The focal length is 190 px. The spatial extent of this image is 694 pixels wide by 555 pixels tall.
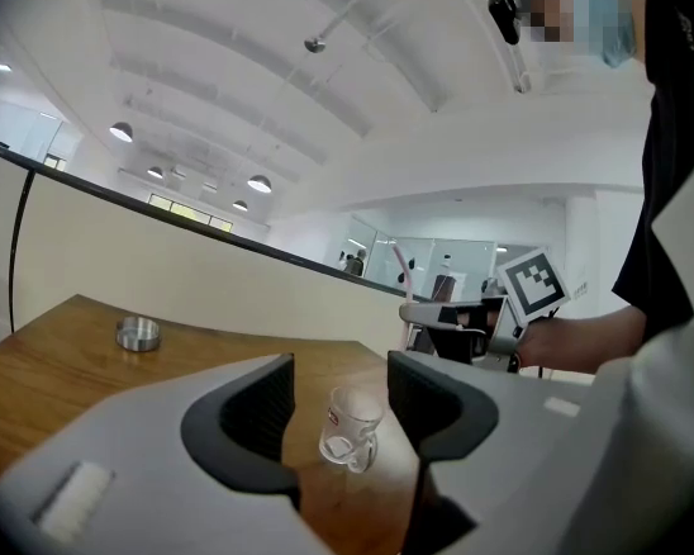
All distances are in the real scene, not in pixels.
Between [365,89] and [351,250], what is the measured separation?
10.339ft

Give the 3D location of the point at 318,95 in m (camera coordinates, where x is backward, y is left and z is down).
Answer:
(-2.327, 0.468, -2.959)

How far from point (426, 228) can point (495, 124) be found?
2737mm

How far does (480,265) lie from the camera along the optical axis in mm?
3136

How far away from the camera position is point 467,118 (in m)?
1.61

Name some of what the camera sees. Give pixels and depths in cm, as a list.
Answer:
- cup (351, 428): 21.4 cm

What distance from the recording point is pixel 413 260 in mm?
4262

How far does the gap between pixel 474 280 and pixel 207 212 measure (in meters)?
6.68

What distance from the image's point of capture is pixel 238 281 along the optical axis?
0.53 metres

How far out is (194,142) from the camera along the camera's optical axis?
11.166ft

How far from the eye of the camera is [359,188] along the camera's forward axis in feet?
9.95

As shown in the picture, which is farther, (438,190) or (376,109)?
(376,109)

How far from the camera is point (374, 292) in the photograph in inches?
36.16

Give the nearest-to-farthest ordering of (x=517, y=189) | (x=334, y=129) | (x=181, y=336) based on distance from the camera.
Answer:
(x=181, y=336) → (x=517, y=189) → (x=334, y=129)

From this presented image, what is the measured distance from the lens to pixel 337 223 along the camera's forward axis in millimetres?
3820

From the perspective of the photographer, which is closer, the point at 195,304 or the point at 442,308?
the point at 442,308

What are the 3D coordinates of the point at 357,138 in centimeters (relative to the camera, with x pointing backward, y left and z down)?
(-319.5, -21.6, -271.5)

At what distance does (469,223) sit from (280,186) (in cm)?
494.6
